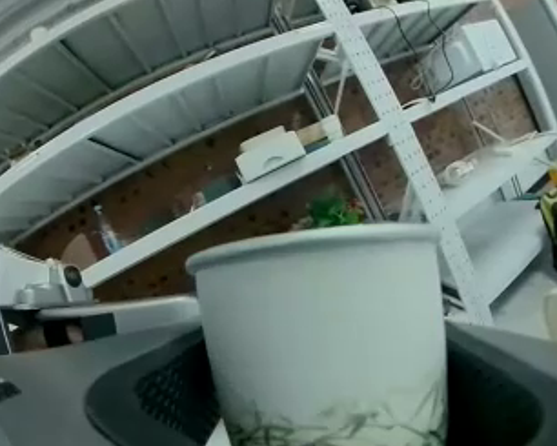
[request] What's the depth of pixel (135, 42) in this frame in centimeters? Tell me briefly.
[reply] Pixel (135, 42) lies at roughly 106.6 cm from the camera.
[request] What's farther from the viewpoint: pixel (399, 62) or pixel (370, 10)? Tell me briefly.
[reply] Between pixel (370, 10) and pixel (399, 62), the one that lies farther from the camera is pixel (399, 62).
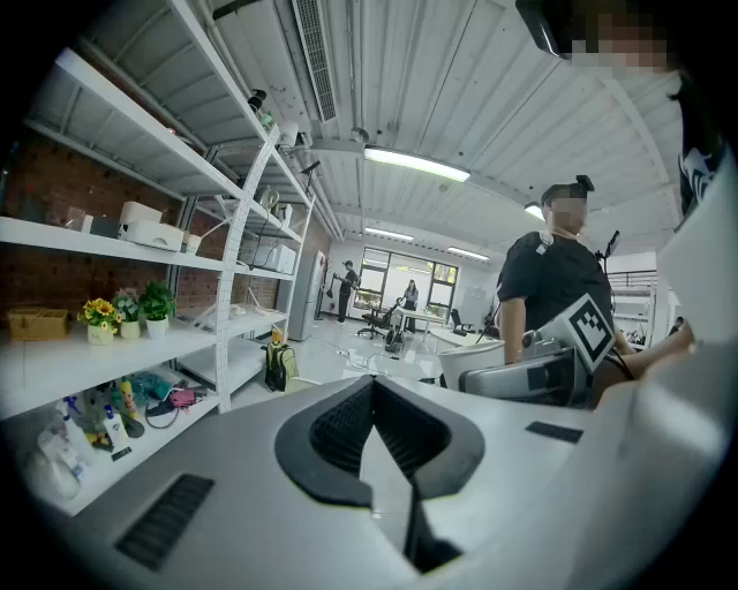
[request] What's the depth of pixel (428, 303) in this frame in centimeters? Tell me briefly.
[reply] Pixel (428, 303) lies at roughly 479.6 cm from the camera.
[request] What's farther from the viewpoint: pixel (432, 287) or pixel (445, 429)? Tell me briefly.
[reply] Between pixel (445, 429) and pixel (432, 287), the one that lies farther from the camera is pixel (432, 287).
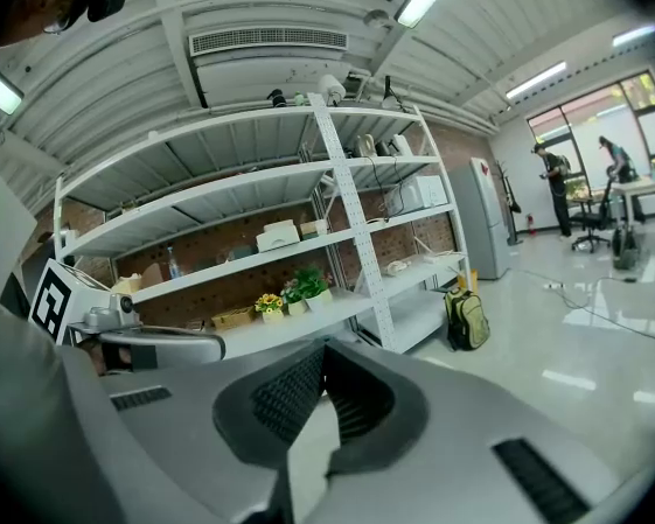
[request] What's the depth of pixel (468, 191) in this frame in centimeters? Tell me briefly.
[reply] Pixel (468, 191) lies at roughly 172.3 cm from the camera.
[request] What's farther from the viewpoint: pixel (242, 279) or pixel (451, 221)? Tell me briefly.
[reply] Between pixel (451, 221) and pixel (242, 279), the one that lies farther from the camera is pixel (451, 221).
